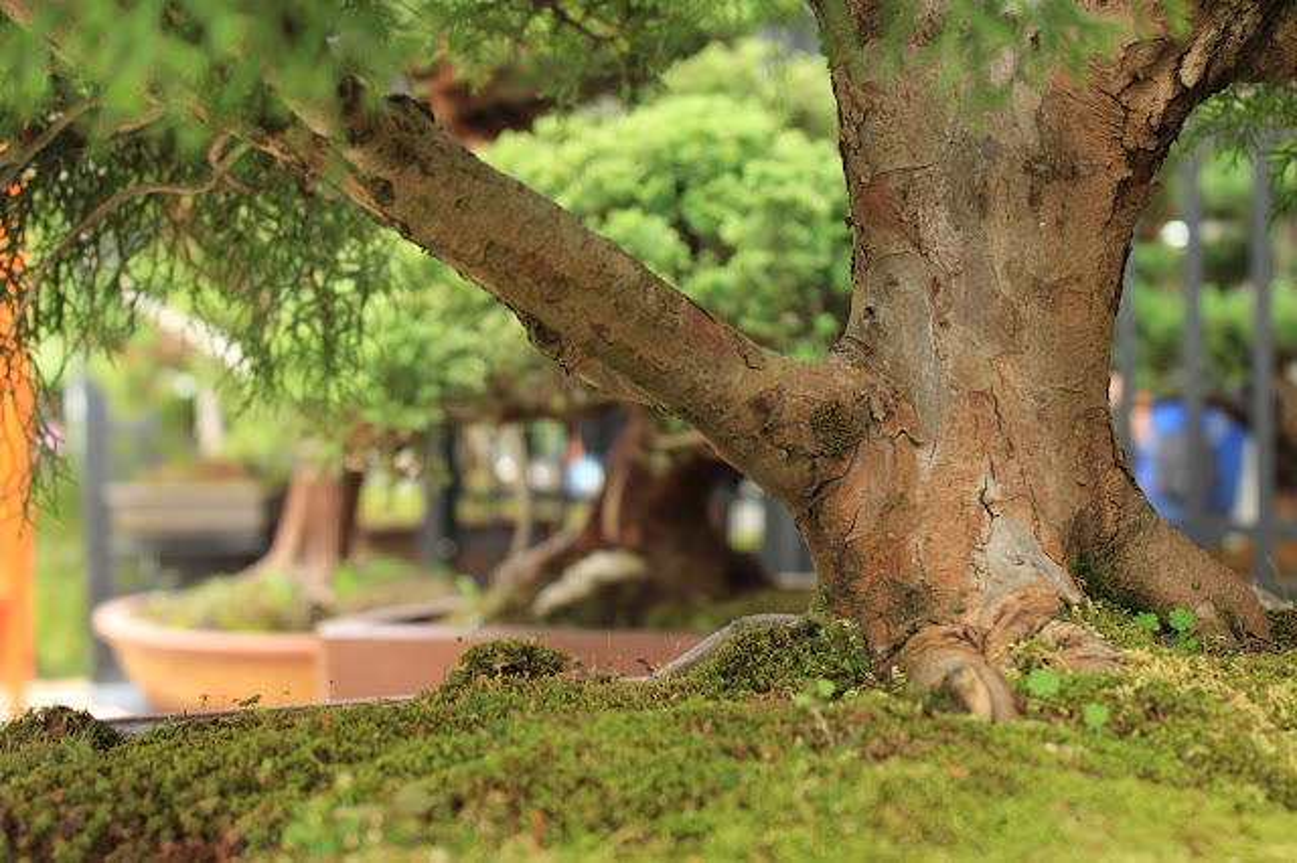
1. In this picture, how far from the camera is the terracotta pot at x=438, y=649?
About 1.66 metres.
